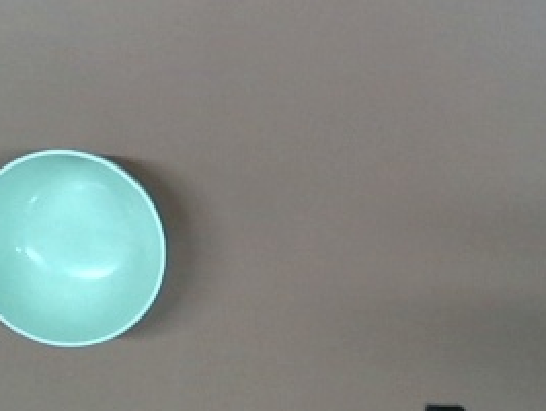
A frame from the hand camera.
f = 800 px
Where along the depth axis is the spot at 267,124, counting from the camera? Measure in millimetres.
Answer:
Its depth is about 561 millimetres.
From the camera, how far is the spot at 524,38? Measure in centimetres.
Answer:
Approximately 54.2 centimetres.
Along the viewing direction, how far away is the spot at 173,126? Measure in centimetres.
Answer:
The spot at 173,126 sits about 56.3 centimetres away.
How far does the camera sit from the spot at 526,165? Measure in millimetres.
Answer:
About 564 millimetres from the camera.
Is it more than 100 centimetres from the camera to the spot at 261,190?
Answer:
No.
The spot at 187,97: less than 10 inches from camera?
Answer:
No.
